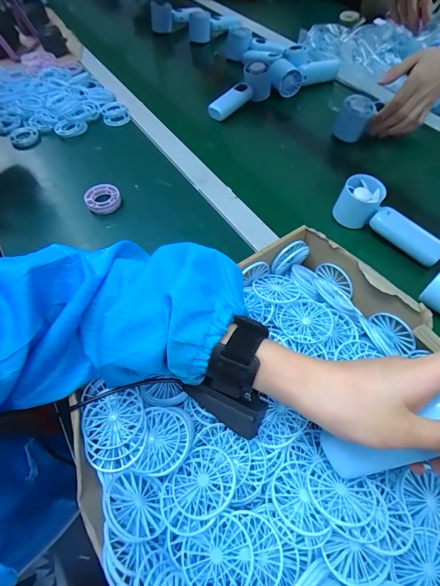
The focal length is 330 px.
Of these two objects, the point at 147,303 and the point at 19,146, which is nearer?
the point at 147,303

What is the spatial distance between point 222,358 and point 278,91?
0.658 meters

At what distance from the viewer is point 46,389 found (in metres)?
0.269

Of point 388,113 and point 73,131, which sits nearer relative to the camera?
point 388,113

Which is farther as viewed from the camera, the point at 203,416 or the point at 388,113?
the point at 388,113

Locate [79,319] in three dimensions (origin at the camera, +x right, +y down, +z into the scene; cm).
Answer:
(-10.9, 2.0, 25.2)

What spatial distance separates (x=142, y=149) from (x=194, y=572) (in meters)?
0.563

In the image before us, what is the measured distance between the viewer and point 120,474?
0.834 feet

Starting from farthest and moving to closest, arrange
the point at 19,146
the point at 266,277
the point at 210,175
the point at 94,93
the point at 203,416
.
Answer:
the point at 94,93 → the point at 19,146 → the point at 210,175 → the point at 266,277 → the point at 203,416

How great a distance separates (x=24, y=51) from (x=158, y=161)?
509 millimetres

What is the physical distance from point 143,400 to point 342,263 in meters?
0.247

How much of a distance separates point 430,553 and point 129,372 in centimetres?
25.9

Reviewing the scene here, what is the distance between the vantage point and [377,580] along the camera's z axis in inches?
9.00

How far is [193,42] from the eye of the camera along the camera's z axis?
33.57 inches

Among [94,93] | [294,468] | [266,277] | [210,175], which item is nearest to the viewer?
[294,468]

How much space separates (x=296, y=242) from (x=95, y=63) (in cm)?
66.2

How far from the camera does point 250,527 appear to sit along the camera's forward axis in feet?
0.770

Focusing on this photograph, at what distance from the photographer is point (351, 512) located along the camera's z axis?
24.0cm

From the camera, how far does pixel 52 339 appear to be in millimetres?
251

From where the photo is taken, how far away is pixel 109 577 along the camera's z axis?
20.8cm

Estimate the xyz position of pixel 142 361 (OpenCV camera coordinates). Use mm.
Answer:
(-56, 50, 236)

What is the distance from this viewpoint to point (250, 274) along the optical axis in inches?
13.95

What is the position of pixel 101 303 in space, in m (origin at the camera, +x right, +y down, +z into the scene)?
(-0.094, 0.008, 0.260)
